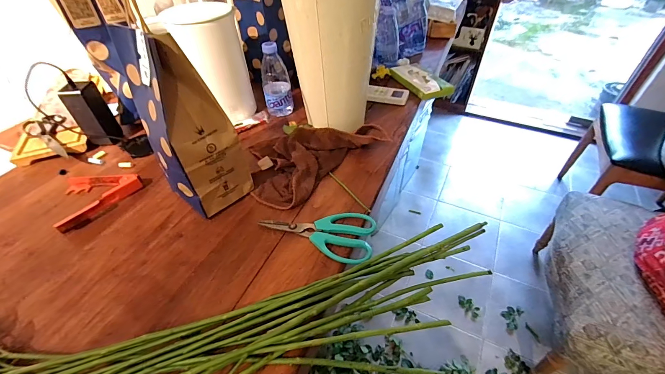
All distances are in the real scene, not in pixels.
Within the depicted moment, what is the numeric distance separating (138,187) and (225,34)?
13.61 inches

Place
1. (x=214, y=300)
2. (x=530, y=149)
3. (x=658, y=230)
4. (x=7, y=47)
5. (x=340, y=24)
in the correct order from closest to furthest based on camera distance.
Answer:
(x=214, y=300) → (x=340, y=24) → (x=658, y=230) → (x=7, y=47) → (x=530, y=149)

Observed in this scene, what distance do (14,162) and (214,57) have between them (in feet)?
1.473

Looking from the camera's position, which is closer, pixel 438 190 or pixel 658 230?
pixel 658 230

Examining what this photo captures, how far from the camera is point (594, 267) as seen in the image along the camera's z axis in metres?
0.856

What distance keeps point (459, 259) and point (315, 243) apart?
40.39 inches

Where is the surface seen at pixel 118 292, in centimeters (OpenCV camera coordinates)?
(-29.6, 14.6, 42.7)

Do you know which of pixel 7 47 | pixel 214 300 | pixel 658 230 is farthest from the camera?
pixel 7 47

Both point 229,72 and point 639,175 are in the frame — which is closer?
point 229,72

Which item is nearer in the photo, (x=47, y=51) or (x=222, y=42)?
(x=222, y=42)

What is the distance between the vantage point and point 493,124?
198.2cm

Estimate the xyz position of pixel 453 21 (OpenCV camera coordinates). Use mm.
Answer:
(427, -587, 1092)

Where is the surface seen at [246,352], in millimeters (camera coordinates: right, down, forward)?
(-95, 182, 338)

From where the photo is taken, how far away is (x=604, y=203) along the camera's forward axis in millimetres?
1015

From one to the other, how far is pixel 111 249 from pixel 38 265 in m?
0.100

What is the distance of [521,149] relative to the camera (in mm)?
1845

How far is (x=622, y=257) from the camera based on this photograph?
2.885 ft

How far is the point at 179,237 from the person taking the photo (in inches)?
19.32

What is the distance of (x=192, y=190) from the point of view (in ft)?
1.535

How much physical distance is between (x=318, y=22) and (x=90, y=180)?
0.506 meters

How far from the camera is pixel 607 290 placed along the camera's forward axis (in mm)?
800

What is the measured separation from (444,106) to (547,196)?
0.851 metres

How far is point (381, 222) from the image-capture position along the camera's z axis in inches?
56.93
